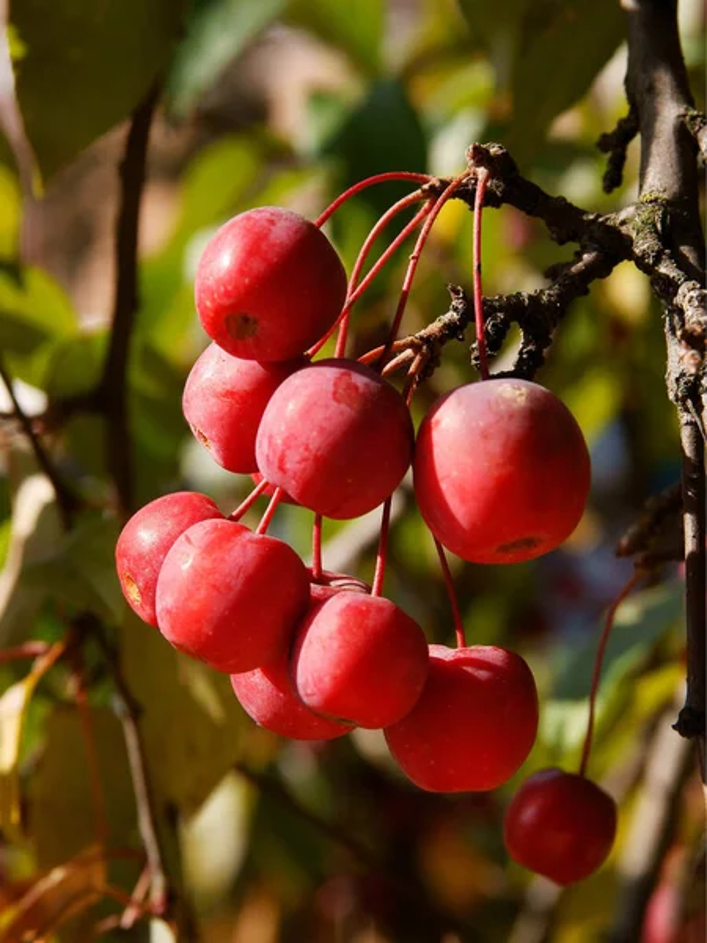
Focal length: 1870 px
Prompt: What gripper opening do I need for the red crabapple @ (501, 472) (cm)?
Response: 2.6 centimeters

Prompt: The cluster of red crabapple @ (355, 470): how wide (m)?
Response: 0.070 meters

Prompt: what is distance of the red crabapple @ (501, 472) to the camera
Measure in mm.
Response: 261 millimeters

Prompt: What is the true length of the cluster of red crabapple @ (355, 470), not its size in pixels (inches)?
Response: 4.3 inches

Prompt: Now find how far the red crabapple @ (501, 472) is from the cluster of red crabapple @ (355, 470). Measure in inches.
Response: 0.9 inches

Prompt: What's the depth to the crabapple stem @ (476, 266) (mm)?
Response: 277 millimeters

